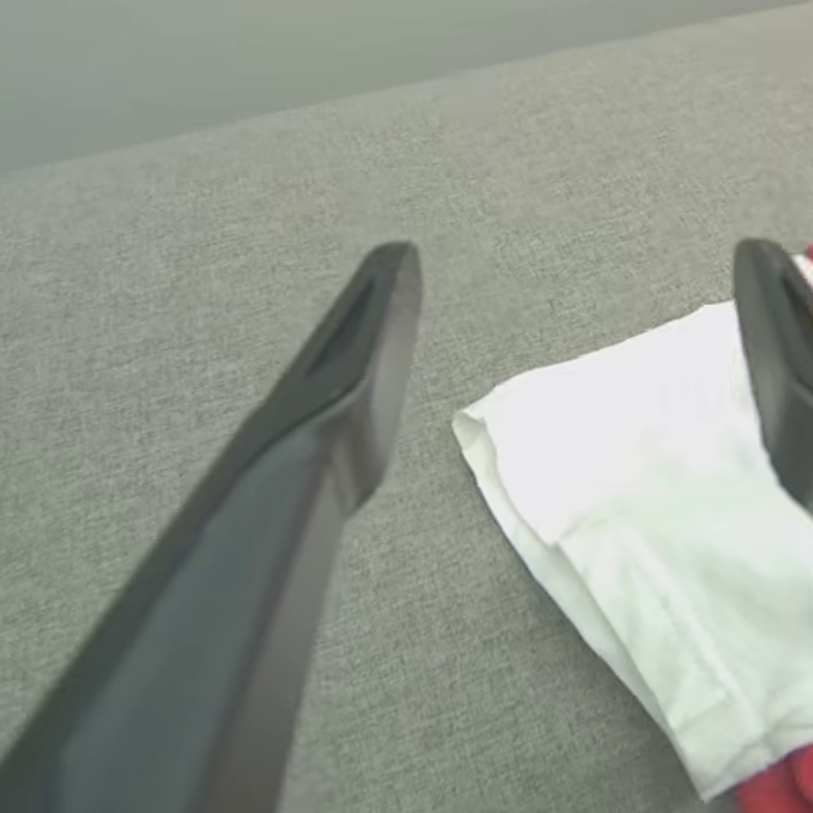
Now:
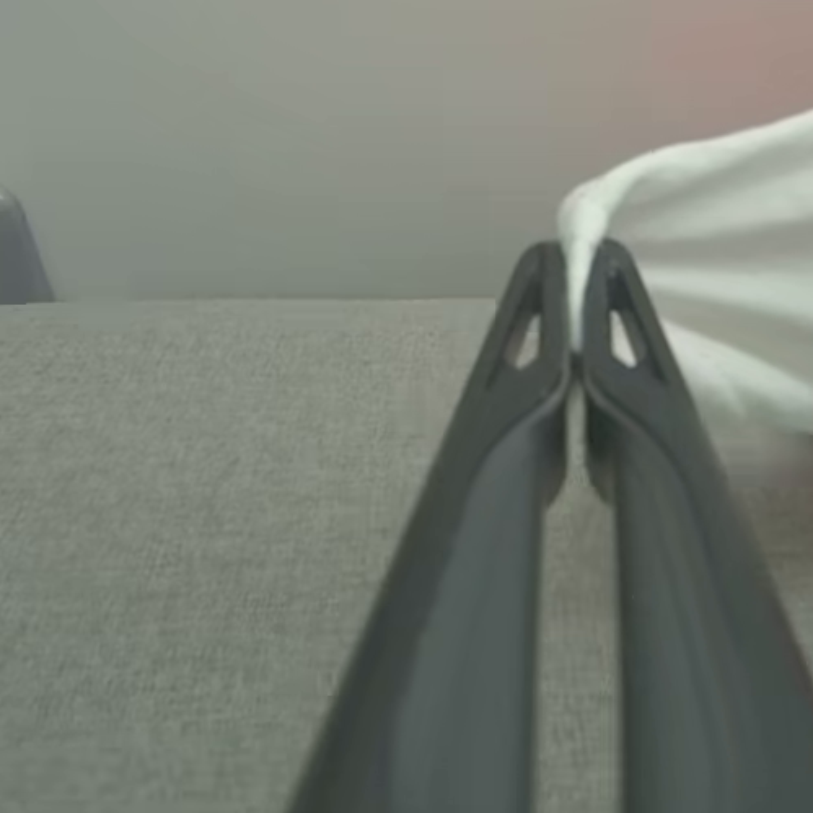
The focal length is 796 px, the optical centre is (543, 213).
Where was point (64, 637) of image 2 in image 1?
out of view
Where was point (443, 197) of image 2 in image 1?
[139, 59]
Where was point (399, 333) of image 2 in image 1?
[34, 185]
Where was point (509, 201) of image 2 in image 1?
[203, 48]
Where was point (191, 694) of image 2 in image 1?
out of view
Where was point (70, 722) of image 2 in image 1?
out of view
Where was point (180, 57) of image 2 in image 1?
out of view
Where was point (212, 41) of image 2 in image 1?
out of view
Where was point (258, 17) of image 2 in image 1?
out of view
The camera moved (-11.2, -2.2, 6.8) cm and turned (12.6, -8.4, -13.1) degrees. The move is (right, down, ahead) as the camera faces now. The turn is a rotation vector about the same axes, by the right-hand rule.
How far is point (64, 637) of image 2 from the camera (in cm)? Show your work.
In image 1: out of view, so can't triangulate
Estimated depth ≈ 18.1 cm
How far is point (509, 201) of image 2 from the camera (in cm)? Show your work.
In image 1: (203, 48)
Lens distortion: small
Without the rotation = (203, 48) rotated by (-12.6, 8.4, 13.1) degrees = (364, 173)
Shift in x = 364 − 509 = -145 px
Pixels from centre = 364 − 543 = -179 px
Depth = (focal length × move right − pixels from centre × move ahead) ÷ shift = (796 × (-11.2) − (-179) × 6.8) ÷ (-145) = (-8915.2 − (-1217.2)) ÷ (-145) = -7698 ÷ (-145) = 53.1 cm
